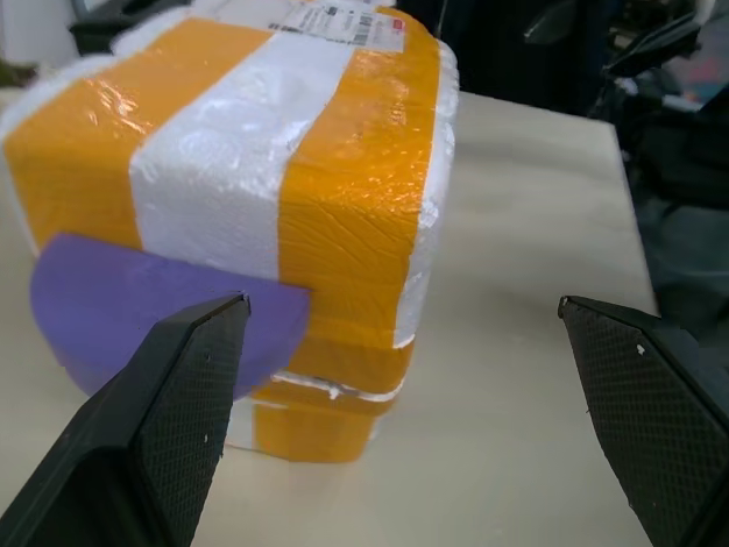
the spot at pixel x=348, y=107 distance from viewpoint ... 19.4 centimeters
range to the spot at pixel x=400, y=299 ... 17.3 centimeters
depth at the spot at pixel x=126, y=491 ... 5.8 centimeters
